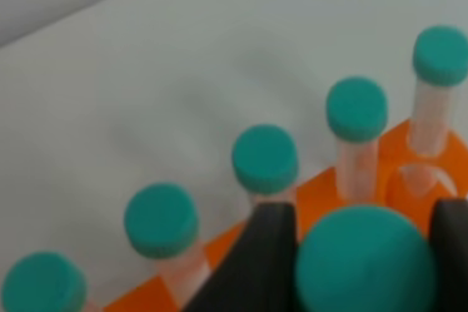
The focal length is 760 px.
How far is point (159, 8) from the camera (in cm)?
45.8
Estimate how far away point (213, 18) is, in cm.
45.2
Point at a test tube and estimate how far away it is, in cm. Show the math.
Position in the image: (362, 286)
Endpoints: (295, 286), (436, 286)
Apparent size = 436 - 295 = 141 px
Real size ≈ 1.9 cm
Depth = focal length × real size / apparent size = 760 × 1.9 / 141 = 10.2 cm
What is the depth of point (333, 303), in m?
0.10
